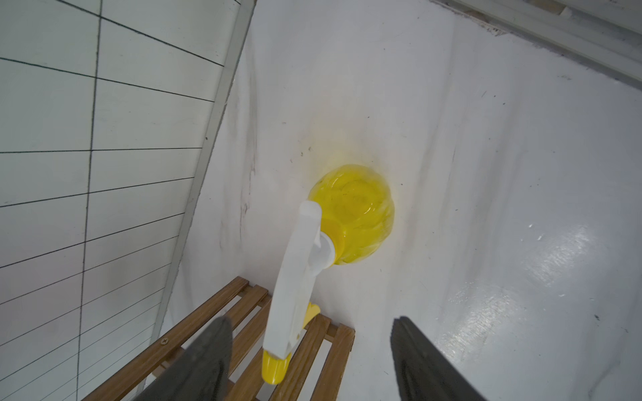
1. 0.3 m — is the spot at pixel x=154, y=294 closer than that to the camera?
No.
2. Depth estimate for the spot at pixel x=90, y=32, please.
Roughly 0.203 m.
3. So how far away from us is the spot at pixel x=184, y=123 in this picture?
Roughly 0.333 m.
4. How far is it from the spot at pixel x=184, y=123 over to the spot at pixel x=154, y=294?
Roughly 0.382 m.
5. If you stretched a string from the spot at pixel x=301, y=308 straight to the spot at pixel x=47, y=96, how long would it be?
Roughly 0.285 m.
